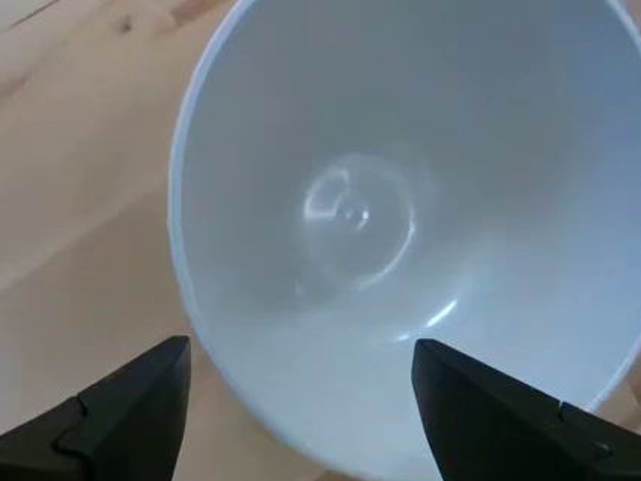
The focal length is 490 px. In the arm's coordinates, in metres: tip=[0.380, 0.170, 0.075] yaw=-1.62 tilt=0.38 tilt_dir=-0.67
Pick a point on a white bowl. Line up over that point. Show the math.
White bowl: pixel (426, 184)
Spot straight below the gripper: (243, 316)
Error right in the picture ≈ 0.070 m
Error up in the picture ≈ 0.051 m
Picture right, in the arm's axes = (cos(yaw), sin(yaw)) = (cos(-1.62), sin(-1.62)) = (-0.049, -0.999)
Picture up, in the arm's axes = (-sin(yaw), cos(yaw)) = (0.999, -0.049)
Move = error right × picture right + error up × picture up = 0.070 × (-0.049, -0.999) + 0.051 × (0.999, -0.049) = (0.048, -0.072) m
New position = tip + move = (0.380, 0.170) + (0.048, -0.072) = (0.428, 0.098) m
Distance to move = √(0.048² + (-0.072)²) = 0.087 m
Lined up before moving (within 0.02 m)? 0.087 ≥ 0.02, so no
